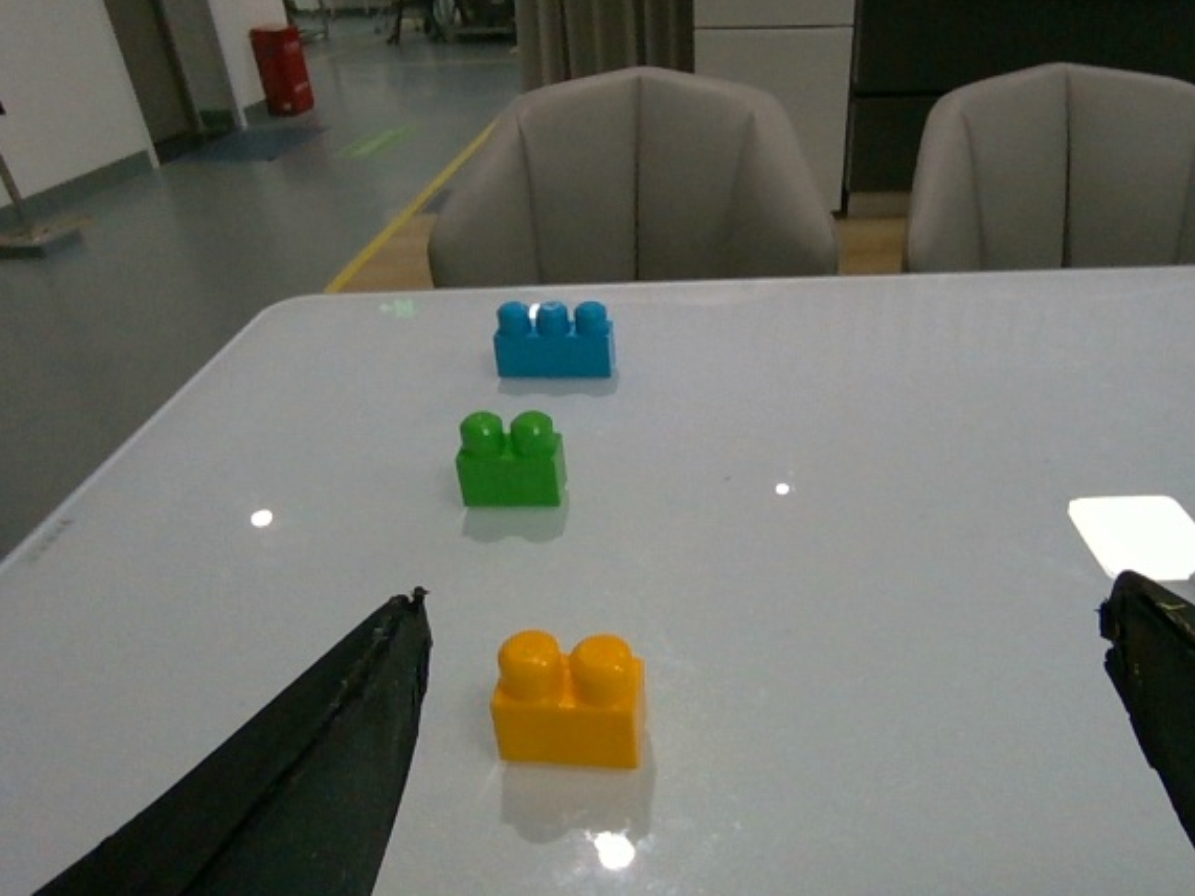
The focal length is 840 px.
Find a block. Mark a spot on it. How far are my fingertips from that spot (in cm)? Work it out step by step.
Where the fingertips would meet: at (742, 582), depth ~ 10.2 cm
Block: at (566, 708), depth ~ 35.7 cm
Forward = object depth - fingertip depth = 35.7 - 10.2 = 25.5 cm
Right of the fingertips ~ -5.3 cm
Down from the fingertips ~ 10.8 cm
Total distance = sqrt(forward**2 + right**2 + down**2) = sqrt(25.5**2 + (-5.3)**2 + 10.8**2) = 28.2 cm
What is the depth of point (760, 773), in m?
0.369
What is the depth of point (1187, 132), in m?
0.989
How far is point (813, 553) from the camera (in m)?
0.500
